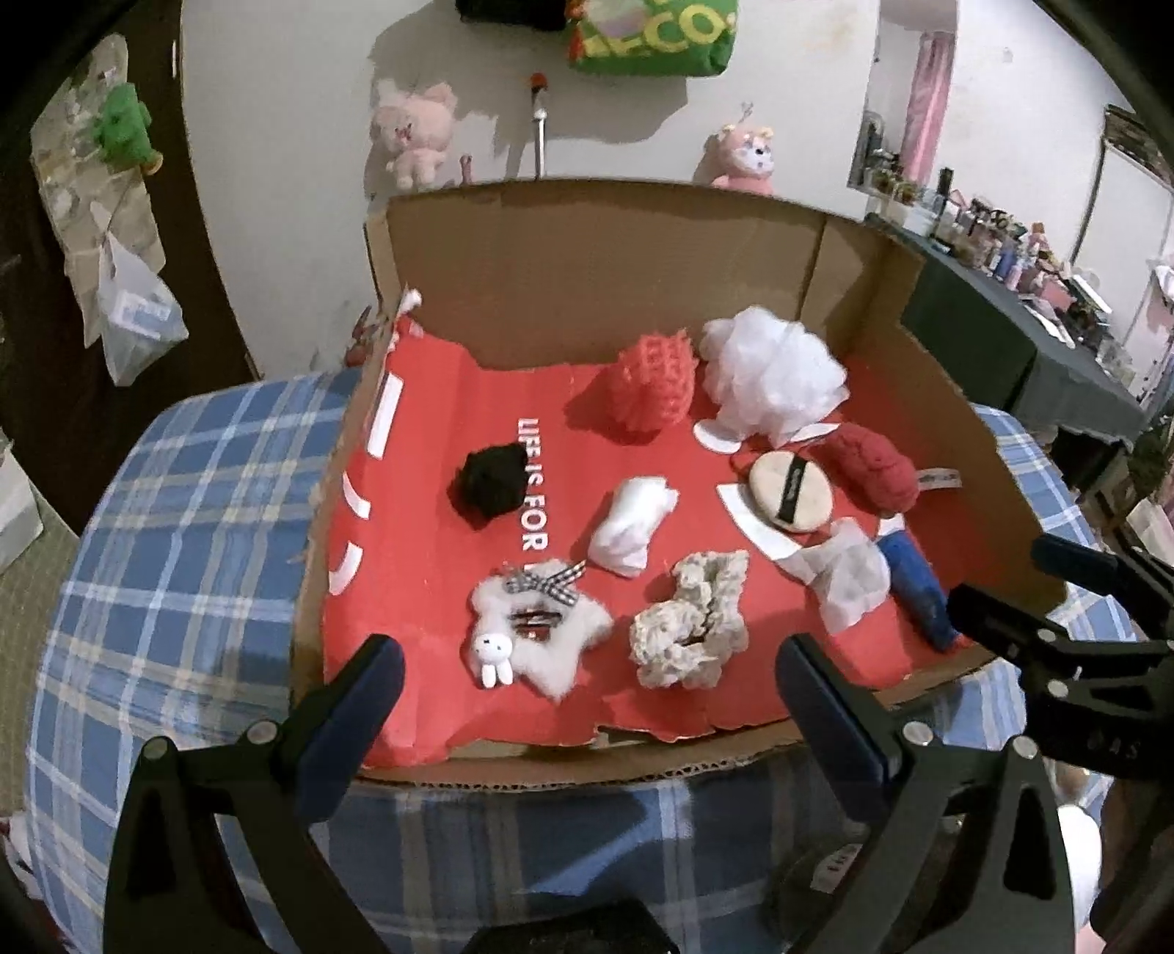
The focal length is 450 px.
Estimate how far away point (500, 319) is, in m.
0.277
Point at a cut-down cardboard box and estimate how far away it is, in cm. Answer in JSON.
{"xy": [544, 273], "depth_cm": 25.4}
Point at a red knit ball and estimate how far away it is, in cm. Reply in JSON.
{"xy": [650, 379], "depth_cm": 22.9}
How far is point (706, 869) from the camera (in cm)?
13.2
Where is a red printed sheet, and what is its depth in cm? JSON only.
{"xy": [422, 564], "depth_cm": 19.5}
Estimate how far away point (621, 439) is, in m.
0.269
